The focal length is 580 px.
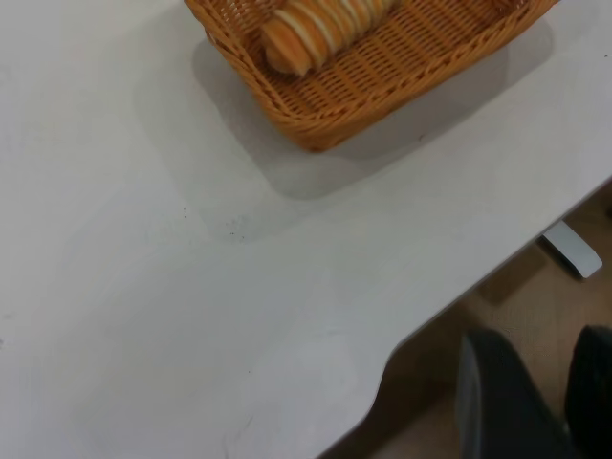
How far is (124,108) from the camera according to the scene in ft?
1.70

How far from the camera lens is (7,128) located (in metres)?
0.52

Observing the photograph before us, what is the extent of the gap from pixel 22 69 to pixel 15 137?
0.08 metres

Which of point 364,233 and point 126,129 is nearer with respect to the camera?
point 364,233

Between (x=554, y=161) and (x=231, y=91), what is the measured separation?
0.28m

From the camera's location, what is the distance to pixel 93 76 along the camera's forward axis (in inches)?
21.13

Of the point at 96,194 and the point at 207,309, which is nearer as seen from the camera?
the point at 207,309

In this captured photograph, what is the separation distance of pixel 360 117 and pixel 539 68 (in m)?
0.21

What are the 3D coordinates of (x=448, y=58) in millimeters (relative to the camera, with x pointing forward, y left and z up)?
(418, -96, 127)

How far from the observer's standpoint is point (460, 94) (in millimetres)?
511

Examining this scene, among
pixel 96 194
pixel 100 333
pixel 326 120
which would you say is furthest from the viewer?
pixel 96 194

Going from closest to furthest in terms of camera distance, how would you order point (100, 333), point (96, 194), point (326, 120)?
point (326, 120) → point (100, 333) → point (96, 194)

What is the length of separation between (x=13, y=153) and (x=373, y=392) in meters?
0.36

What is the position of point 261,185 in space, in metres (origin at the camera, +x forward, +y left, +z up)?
(0.481, 0.042, 0.043)

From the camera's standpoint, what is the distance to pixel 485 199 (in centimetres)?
46.7

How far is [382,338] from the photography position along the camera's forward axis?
42.4 cm

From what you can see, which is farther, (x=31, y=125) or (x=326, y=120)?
(x=31, y=125)

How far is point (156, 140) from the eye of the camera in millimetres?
502

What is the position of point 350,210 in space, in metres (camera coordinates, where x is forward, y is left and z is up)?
(0.468, -0.030, 0.021)

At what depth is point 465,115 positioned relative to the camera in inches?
19.75

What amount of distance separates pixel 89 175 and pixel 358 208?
0.23 meters

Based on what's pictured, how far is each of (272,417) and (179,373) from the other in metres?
0.07

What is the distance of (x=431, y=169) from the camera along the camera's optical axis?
48.1 cm
